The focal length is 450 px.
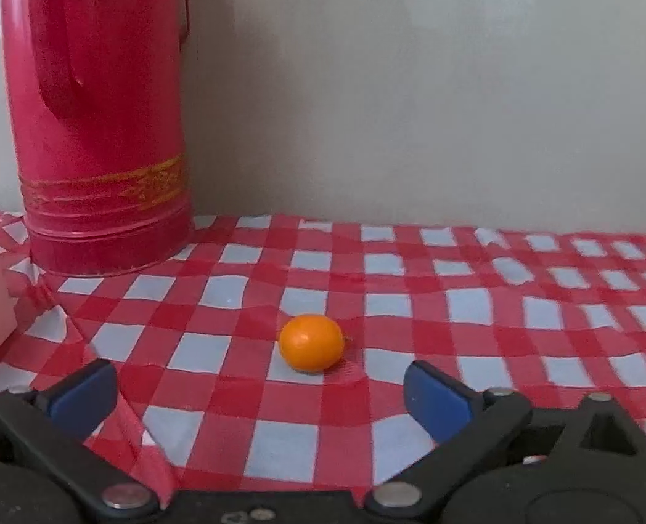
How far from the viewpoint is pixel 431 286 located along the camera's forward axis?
1.105 ft

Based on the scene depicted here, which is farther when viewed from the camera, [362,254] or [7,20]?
[362,254]

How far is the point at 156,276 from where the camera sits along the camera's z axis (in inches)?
13.22

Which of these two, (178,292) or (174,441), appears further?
(178,292)

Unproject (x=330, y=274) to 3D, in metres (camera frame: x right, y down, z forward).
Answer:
(0.006, 0.010, 0.350)

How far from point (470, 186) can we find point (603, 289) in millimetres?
171

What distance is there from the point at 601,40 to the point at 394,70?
23.2 centimetres

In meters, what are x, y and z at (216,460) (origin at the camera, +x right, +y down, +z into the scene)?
(-0.047, 0.092, 0.195)

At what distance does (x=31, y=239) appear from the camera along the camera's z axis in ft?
1.091

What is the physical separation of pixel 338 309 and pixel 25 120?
0.884 ft

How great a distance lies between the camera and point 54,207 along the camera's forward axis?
12.03 inches

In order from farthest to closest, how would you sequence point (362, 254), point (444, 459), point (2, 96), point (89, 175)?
point (2, 96)
point (362, 254)
point (89, 175)
point (444, 459)

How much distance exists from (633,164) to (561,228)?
0.119 metres

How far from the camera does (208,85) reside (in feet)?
1.360

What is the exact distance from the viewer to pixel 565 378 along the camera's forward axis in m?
0.250

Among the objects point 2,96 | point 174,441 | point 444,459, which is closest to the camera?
point 444,459

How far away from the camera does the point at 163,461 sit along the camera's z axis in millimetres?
188

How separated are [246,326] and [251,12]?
29.1 centimetres

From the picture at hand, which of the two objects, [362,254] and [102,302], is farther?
[362,254]

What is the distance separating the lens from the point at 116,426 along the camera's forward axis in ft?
0.667

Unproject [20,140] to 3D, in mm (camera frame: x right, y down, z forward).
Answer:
(-233, -96, 292)

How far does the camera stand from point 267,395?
23.5cm

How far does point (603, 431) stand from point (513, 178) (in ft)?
1.321
